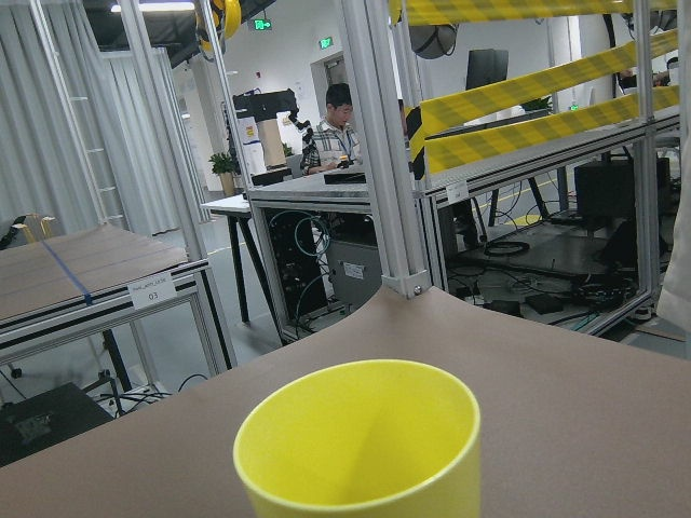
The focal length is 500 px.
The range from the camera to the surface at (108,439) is 38.0 centimeters.
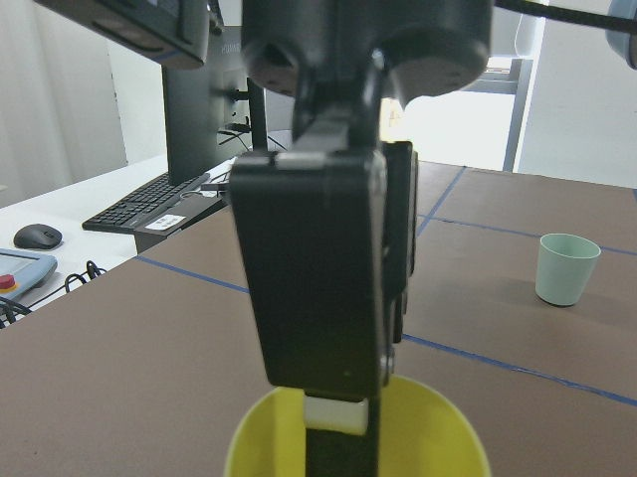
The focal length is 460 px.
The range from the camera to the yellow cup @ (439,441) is 15.7 centimeters.
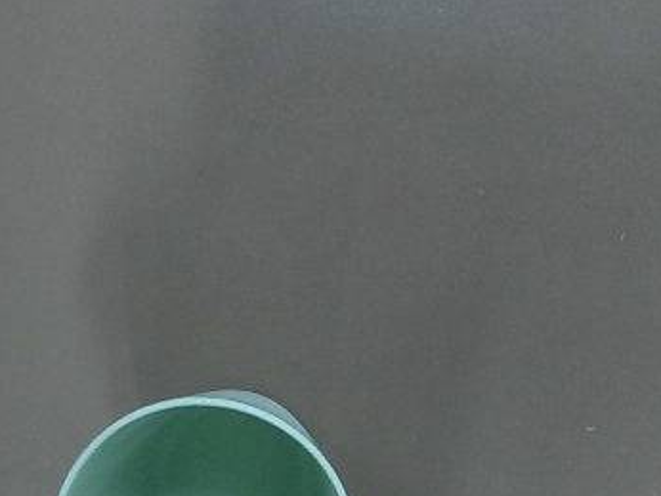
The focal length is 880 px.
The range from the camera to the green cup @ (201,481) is 29.5 centimeters.
